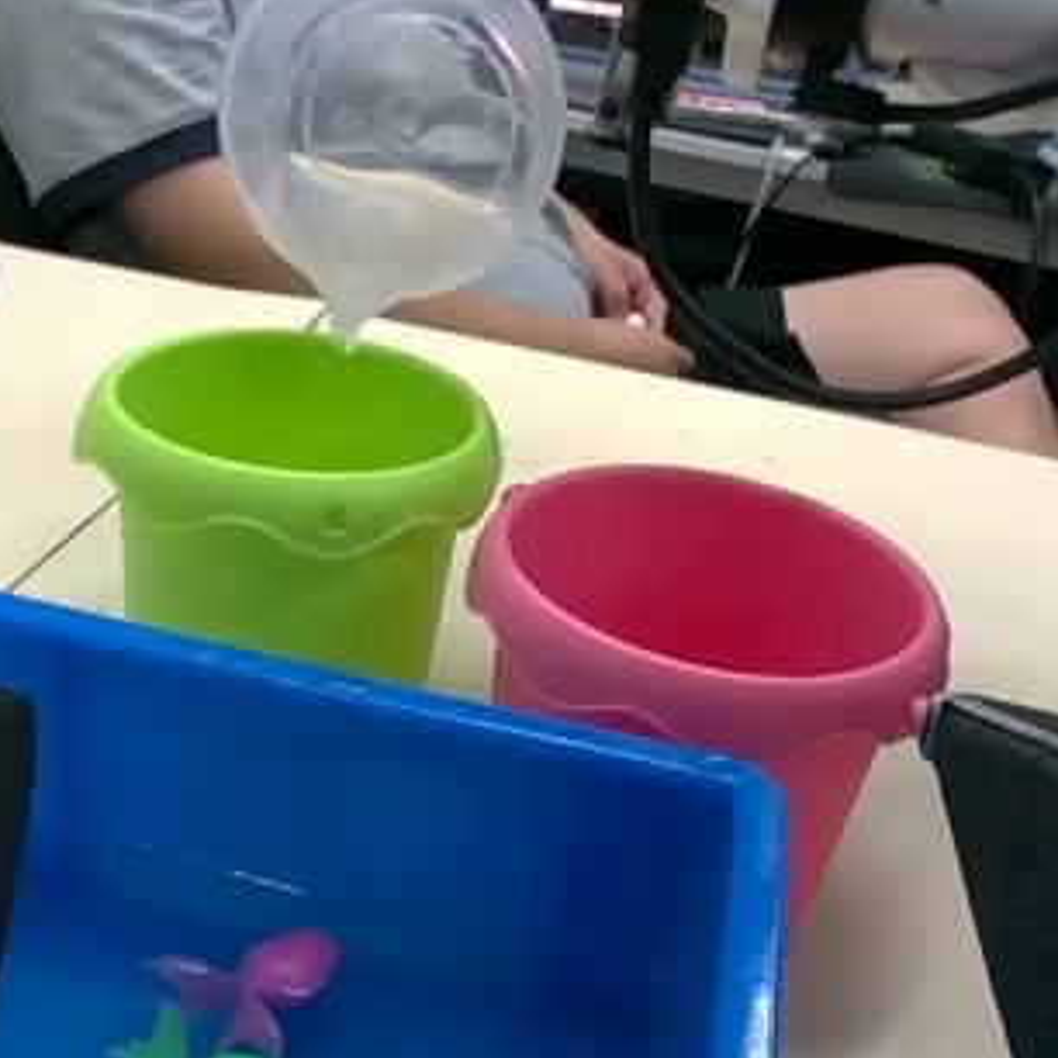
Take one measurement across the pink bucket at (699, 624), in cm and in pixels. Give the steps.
Actual span ≈ 10.9 cm
Endpoints: (513, 491), (876, 751)
Span in pixels = sqrt((876 - 513)^2 + (751 - 491)^2) = 447 px
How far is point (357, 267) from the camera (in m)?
0.40
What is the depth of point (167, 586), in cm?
37.8
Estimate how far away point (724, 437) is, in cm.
68.2
